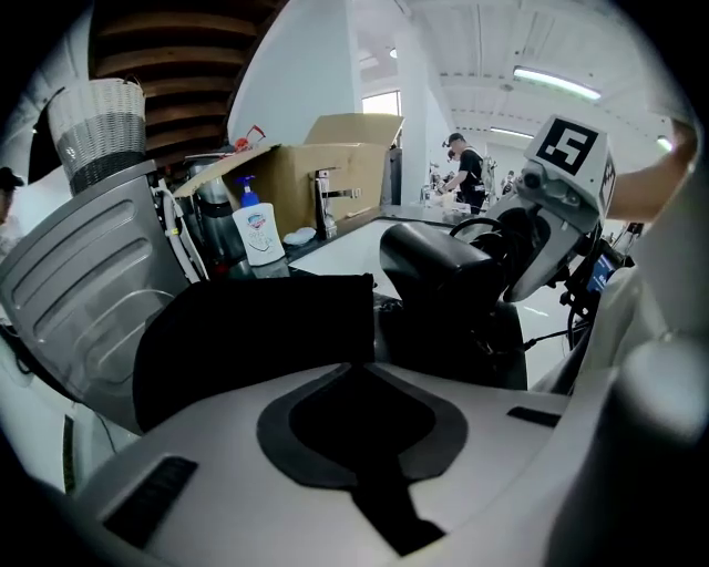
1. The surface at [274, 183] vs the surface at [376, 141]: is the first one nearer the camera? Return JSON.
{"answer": true}
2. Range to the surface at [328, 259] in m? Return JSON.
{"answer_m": 0.364}
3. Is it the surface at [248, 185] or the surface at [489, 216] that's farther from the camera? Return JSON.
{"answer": "surface at [248, 185]"}
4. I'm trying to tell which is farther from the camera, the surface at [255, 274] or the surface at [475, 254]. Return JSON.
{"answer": "surface at [255, 274]"}
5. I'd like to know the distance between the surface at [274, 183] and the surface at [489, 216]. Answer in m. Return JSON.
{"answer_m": 0.506}
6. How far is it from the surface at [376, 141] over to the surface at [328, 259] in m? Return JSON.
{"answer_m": 0.739}
